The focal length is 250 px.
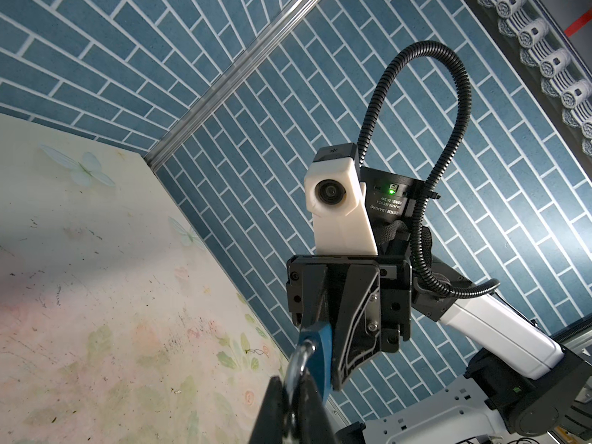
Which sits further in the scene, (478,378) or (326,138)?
(326,138)

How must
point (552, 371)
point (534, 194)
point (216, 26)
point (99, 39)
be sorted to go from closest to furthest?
point (552, 371)
point (99, 39)
point (216, 26)
point (534, 194)

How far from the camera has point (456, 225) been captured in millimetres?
655

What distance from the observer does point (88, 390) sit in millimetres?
254

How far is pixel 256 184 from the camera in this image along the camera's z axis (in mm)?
718

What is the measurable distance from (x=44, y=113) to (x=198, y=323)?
44.0cm

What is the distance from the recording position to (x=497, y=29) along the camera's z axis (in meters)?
0.621

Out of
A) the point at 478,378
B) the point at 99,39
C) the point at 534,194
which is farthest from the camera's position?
the point at 534,194

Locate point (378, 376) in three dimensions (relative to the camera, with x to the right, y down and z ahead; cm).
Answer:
(23.9, 42.1, 70.0)

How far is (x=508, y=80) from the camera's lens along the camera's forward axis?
623 millimetres

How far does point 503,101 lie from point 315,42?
18.58 inches

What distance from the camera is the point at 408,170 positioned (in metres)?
0.662

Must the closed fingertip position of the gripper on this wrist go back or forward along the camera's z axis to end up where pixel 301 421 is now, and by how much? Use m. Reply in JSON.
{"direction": "back", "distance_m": 0.024}

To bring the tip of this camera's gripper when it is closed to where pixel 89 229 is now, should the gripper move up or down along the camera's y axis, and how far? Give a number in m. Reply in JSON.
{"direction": "up", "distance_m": 0.046}

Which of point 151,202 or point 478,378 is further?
point 151,202

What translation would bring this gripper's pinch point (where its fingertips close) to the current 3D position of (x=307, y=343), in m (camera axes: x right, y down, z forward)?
(0.008, -0.008, 0.018)

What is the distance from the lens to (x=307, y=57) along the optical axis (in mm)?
680

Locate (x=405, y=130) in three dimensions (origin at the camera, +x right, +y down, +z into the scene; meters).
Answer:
(0.277, -0.213, 0.658)

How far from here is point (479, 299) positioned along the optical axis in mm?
264

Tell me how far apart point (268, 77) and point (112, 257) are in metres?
0.556

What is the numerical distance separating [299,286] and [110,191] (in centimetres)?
48.4

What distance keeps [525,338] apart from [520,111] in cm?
56.8

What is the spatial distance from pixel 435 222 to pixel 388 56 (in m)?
0.406

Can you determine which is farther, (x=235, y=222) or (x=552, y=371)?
(x=235, y=222)

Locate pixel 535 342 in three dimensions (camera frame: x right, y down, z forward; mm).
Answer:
(270, 127, 278)

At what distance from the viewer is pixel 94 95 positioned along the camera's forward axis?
18.80 inches

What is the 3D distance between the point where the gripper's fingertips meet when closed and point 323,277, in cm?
8.6
